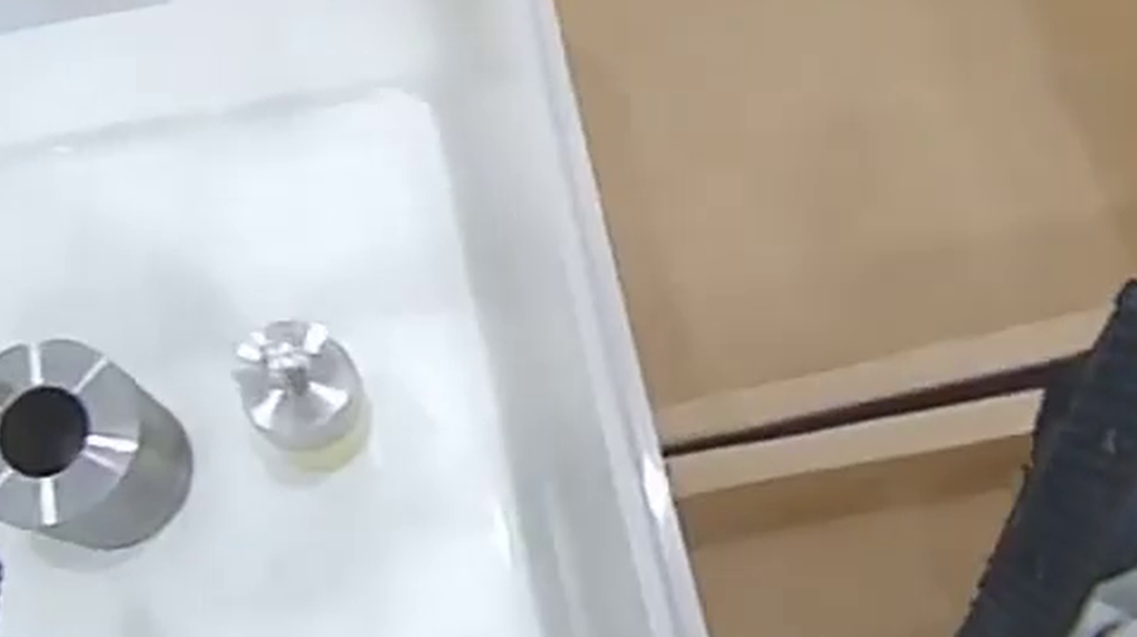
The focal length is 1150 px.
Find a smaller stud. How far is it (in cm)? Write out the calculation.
Position in the image: (300, 390)
Opposite edges: (250, 420), (354, 368)
Apparent span = sqrt((354 - 250)**2 + (420 - 368)**2) = 116 px
Actual span ~ 2.3 cm
Depth = focal length * actual span / apparent span = 1150 * 2.3 / 116 = 22.8 cm
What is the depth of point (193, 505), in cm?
27.2
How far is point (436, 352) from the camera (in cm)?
28.5
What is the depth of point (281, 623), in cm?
26.6
